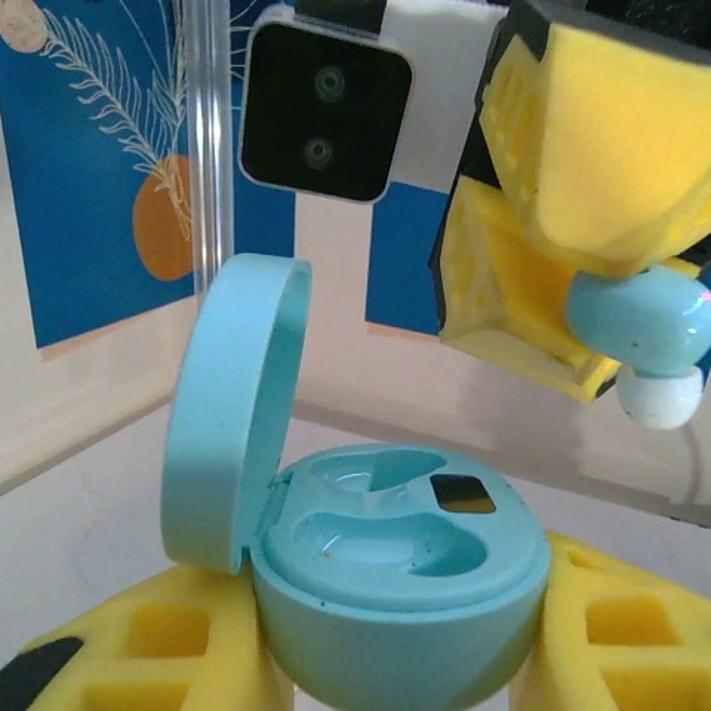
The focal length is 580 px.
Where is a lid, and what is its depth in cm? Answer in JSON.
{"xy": [236, 385], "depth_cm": 6.0}
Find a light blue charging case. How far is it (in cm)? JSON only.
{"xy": [446, 599], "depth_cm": 6.2}
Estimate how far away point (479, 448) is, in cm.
77.7
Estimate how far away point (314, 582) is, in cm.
6.3
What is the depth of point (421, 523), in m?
0.078
